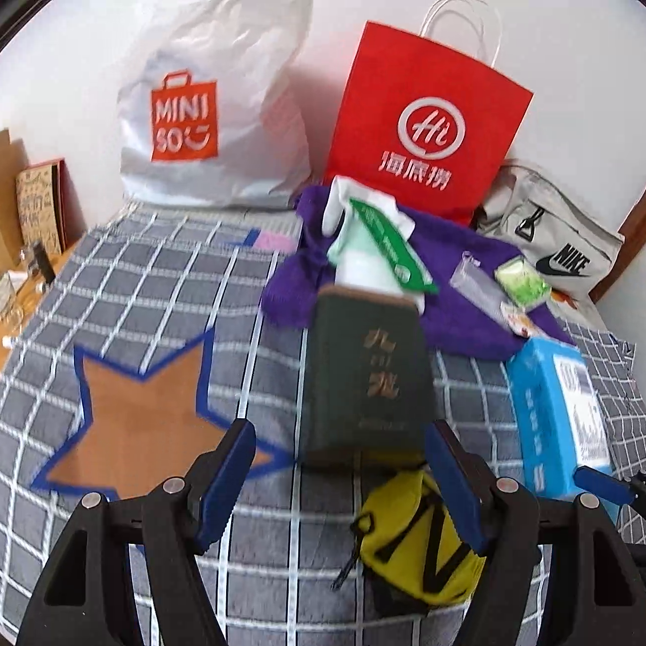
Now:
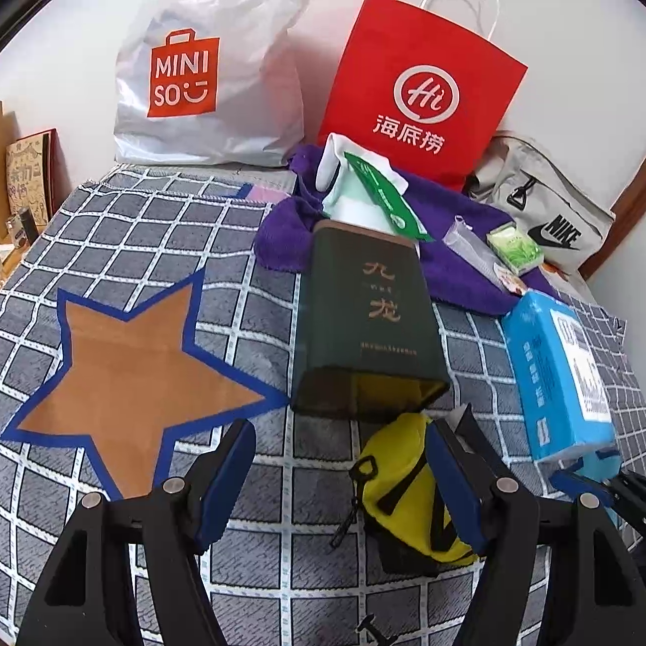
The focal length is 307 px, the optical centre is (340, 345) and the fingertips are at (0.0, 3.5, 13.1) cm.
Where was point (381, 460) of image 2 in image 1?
[379, 516]
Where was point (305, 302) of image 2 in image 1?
[310, 365]
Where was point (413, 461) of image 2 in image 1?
[408, 519]
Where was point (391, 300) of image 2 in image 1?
[390, 372]
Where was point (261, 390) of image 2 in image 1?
[270, 452]
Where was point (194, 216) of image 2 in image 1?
[203, 268]
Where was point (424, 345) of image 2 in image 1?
[420, 417]
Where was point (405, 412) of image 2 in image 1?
[404, 470]
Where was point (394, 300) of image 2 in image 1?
[393, 371]
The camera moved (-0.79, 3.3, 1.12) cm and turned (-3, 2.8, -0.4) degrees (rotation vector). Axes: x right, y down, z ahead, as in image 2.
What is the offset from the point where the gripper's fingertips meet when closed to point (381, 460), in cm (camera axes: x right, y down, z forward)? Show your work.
Match in image 1: (379, 516)
Lens distortion: too large to triangulate
Estimated depth: about 15.9 cm
Right of the camera: about 2.3 cm
Down from the camera: about 6.3 cm
Offset = (right, down, depth) - fingertips = (2.3, 6.3, 15.9) - (0.0, 3.5, 13.1) = (2.3, 2.8, 2.8) cm
Between the fingers? no
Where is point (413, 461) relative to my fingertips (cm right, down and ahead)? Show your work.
Match in image 1: (408, 519)
Lens distortion: too large to triangulate
Estimated depth: about 15.8 cm
Right of the camera: about 4.1 cm
Down from the camera: about 6.4 cm
Offset = (right, down, depth) - fingertips = (4.1, 6.4, 15.8) - (0.0, 3.5, 13.1) = (4.1, 2.9, 2.7) cm
Between the fingers? no
